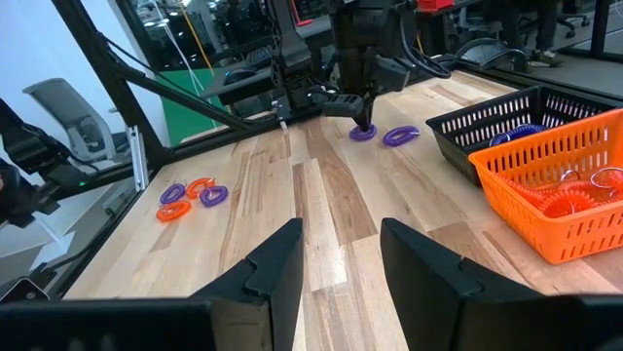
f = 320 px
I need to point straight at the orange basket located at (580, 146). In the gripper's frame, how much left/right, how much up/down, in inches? right: 9.6 inches and down: 0.9 inches
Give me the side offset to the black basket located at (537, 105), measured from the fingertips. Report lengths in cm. right: 26.7 centimetres
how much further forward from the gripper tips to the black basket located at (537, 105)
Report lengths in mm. 307 millimetres
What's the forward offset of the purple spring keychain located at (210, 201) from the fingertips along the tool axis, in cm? 36.0 centimetres
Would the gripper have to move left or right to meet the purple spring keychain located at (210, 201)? left
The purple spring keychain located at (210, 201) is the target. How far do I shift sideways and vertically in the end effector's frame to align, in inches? left: 7.1 inches and down: 6.1 inches
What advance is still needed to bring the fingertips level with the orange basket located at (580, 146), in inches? 7.9 inches
